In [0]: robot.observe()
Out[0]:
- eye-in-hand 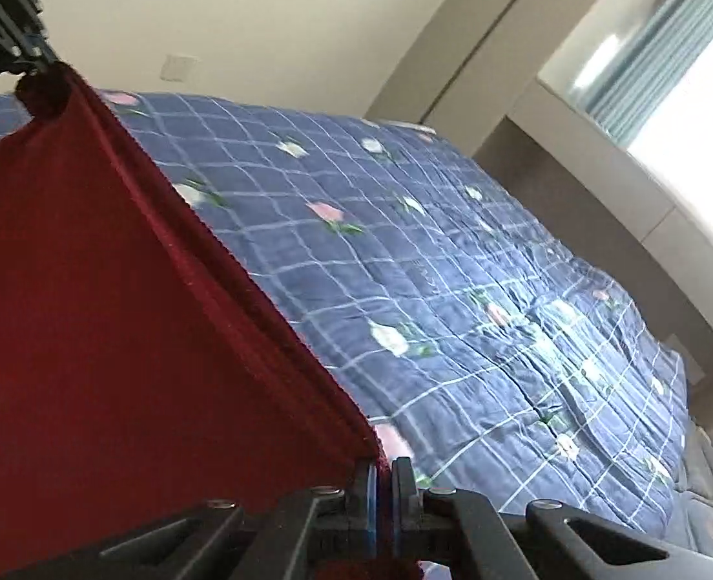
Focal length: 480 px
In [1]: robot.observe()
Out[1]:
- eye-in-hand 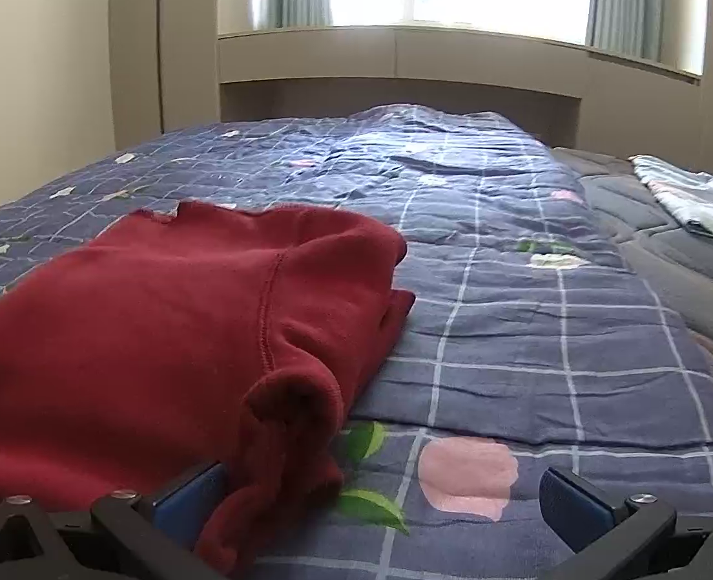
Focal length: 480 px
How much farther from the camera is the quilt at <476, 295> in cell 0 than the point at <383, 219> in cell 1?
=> 294 millimetres.
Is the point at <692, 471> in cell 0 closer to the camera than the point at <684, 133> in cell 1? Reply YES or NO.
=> YES.
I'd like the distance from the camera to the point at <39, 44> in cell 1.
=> 1338 millimetres.
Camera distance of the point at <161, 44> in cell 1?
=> 1699 millimetres.
